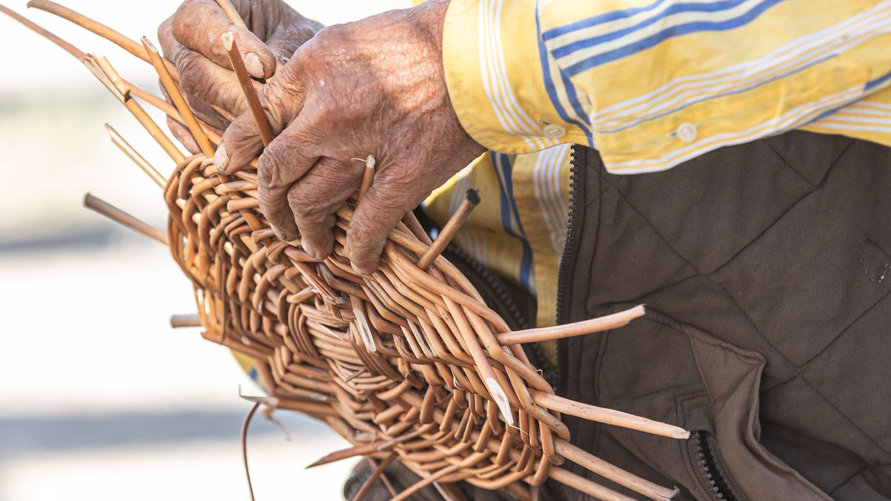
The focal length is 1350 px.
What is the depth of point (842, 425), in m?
0.771
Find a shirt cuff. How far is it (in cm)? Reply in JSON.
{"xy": [504, 68], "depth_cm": 67.8}
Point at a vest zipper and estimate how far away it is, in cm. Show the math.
Location: (568, 256)
Opposite edges: (556, 388), (579, 147)
Span in pixels = sqrt((579 - 556)^2 + (388 - 147)^2) = 242 px
Physical span: about 14.4 cm
Depth = focal length * physical span / span in pixels = 1350 * 14.4 / 242 = 80.3 cm
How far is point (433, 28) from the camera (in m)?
0.706
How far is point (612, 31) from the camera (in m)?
0.656
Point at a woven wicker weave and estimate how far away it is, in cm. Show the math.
Location: (363, 337)
Opposite edges: (165, 194), (557, 462)
Span in pixels = sqrt((557 - 165)^2 + (462 - 194)^2) = 475 px
Physical span: about 28.3 cm
Depth = focal length * physical span / span in pixels = 1350 * 28.3 / 475 = 80.4 cm
